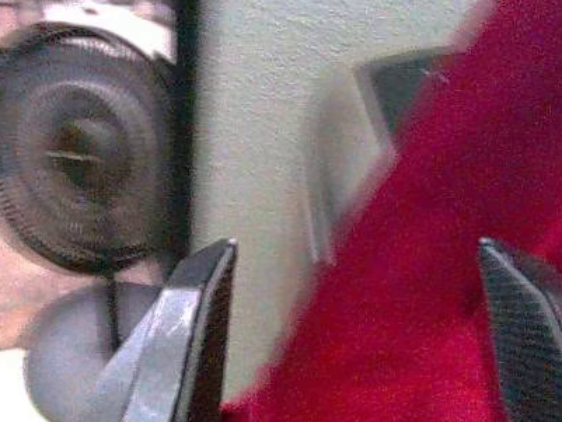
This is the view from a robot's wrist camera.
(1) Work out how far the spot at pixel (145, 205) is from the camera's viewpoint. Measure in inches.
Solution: Close to 25.0in.
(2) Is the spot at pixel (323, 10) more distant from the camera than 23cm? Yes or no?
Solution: Yes.
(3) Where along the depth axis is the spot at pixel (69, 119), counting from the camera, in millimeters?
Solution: Roughly 633mm from the viewpoint.
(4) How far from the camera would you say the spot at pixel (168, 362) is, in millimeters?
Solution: 76mm or so.
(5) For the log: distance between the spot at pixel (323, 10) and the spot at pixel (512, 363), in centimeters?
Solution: Roughly 38.7cm in a straight line.
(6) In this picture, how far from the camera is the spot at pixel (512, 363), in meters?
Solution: The camera is 0.094m from the spot at pixel (512, 363).
